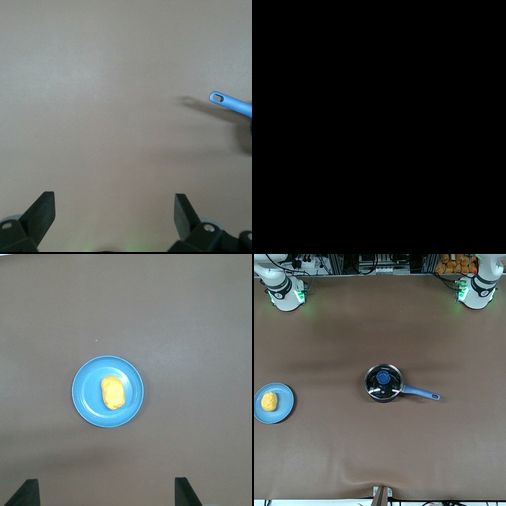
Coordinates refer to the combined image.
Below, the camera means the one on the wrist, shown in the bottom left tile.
For the potato seen at column 112, row 392, is its width over 30 millimeters? (Y/N) Answer: Y.
Measure the potato seen at column 112, row 392 for me, longest side. In mm, please. Answer: 91 millimeters.
